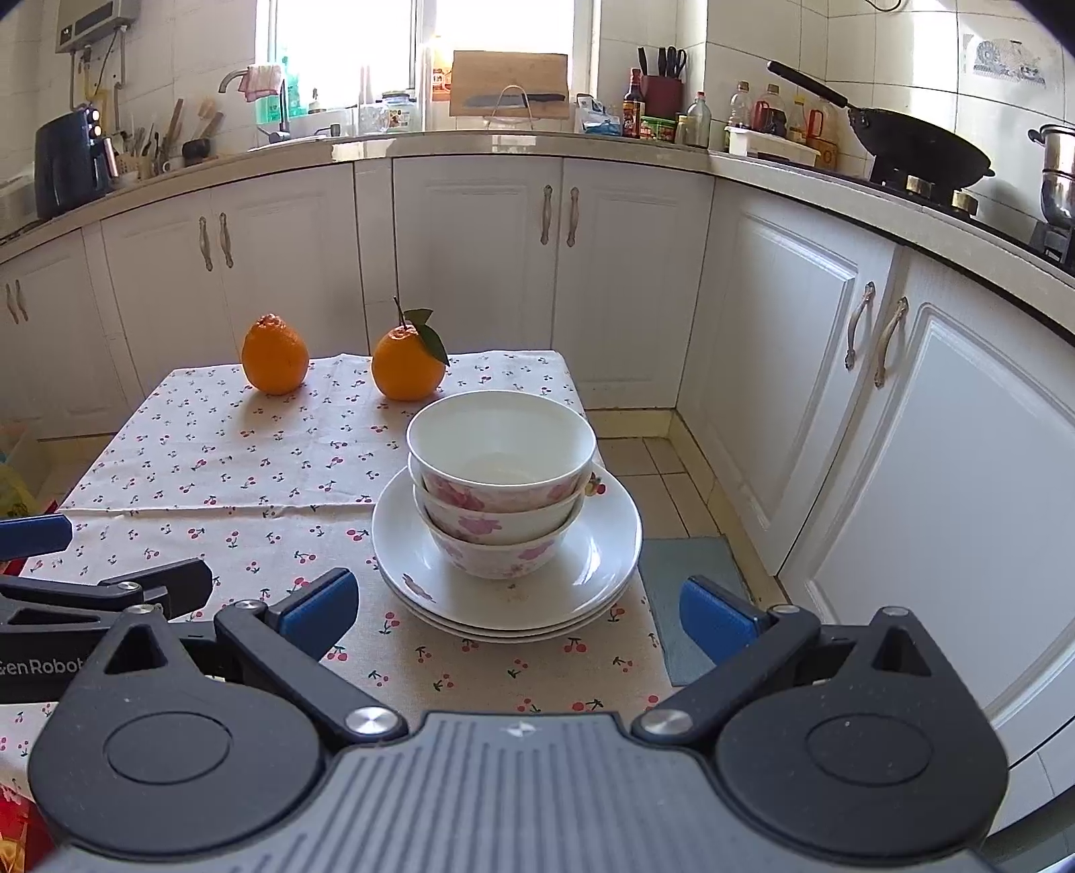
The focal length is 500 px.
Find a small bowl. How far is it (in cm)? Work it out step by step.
Location: (487, 450)
Opposite edges: (410, 451), (594, 451)
Apparent span = 594 − 410 = 184 px
Physical span ≈ 11.4 cm
Distance from the camera = focal length × physical span / apparent span = 500 × 11.4 / 184 = 31.0 cm
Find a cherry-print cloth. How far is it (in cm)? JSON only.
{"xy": [233, 477], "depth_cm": 42.3}
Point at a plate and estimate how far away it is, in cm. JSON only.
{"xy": [595, 559], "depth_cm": 35.2}
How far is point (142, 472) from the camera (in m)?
0.415
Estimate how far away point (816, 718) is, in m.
0.050
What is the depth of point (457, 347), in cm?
123.6
